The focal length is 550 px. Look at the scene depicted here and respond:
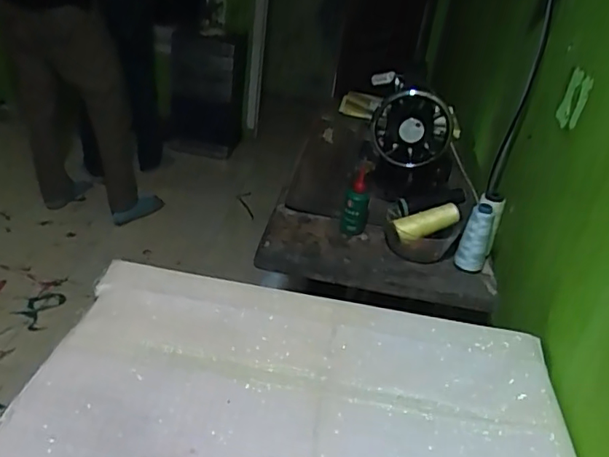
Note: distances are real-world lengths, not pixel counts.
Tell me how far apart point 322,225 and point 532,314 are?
1.223 ft

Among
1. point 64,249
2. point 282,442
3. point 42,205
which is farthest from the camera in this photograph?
point 42,205

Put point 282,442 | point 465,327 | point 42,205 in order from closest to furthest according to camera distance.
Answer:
point 282,442
point 465,327
point 42,205

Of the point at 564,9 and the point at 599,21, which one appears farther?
the point at 564,9

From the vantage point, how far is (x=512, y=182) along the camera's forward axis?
98.9cm

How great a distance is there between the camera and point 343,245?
91.4cm

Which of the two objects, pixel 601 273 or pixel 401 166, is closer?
pixel 601 273

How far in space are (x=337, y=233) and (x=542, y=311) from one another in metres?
0.35

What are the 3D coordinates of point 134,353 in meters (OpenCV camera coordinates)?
(-0.204, 0.150, 0.660)

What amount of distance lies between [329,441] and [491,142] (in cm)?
91.7

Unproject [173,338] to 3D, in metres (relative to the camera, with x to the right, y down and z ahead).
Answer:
(-0.163, 0.137, 0.687)

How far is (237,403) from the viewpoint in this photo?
61.4 centimetres

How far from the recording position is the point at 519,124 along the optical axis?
94.7 cm

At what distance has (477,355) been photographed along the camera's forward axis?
0.71m

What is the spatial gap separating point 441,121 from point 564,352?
0.46 meters

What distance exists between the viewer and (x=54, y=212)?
222.3 cm

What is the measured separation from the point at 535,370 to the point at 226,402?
1.253 feet

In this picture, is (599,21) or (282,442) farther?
(599,21)

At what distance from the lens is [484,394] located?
2.146 feet

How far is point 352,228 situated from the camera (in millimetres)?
948

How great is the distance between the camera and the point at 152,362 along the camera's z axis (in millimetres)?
655

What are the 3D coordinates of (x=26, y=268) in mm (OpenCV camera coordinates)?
(-965, 140, 1908)

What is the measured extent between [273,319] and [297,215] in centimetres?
29.1
